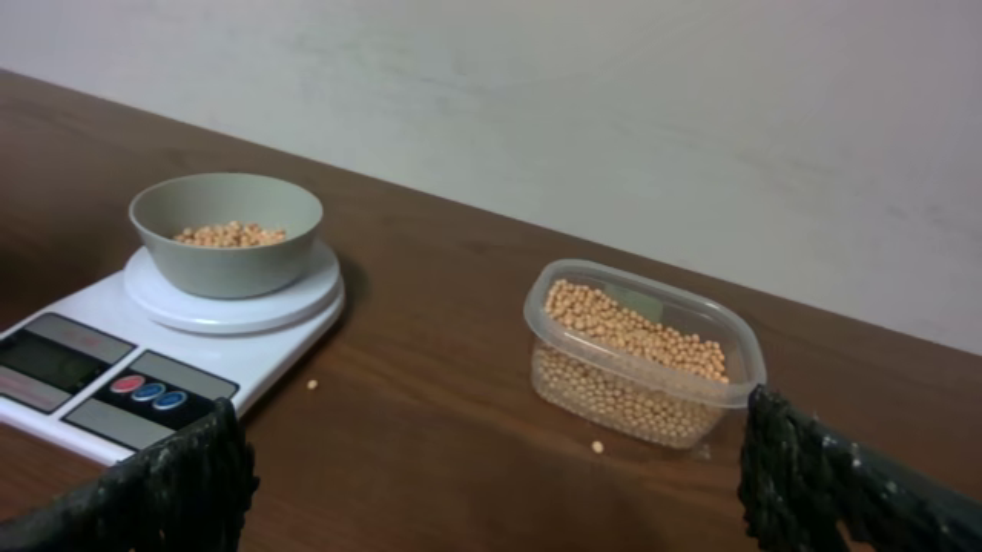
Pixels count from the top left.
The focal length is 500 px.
Taken left-right from the claw, the bowl at (192, 201) is located 22.1 cm to the left.
Measured left/right from the fingertips, the scale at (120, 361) sits 21.8 cm to the left.
The camera is separated from the scale by 29.2 cm.
The distance from the camera to the bowl at (192, 201) is 36.8 cm.
